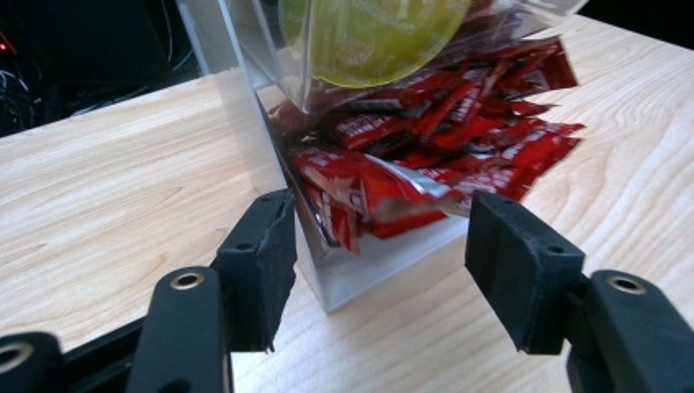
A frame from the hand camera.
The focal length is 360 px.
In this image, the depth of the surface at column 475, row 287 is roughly 8.3 inches.
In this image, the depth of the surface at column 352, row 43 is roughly 4.0 inches.
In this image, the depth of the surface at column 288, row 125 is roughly 5.4 inches.
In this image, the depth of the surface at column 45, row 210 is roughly 10.9 inches.
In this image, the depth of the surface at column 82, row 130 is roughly 13.8 inches.
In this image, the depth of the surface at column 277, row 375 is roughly 7.2 inches.
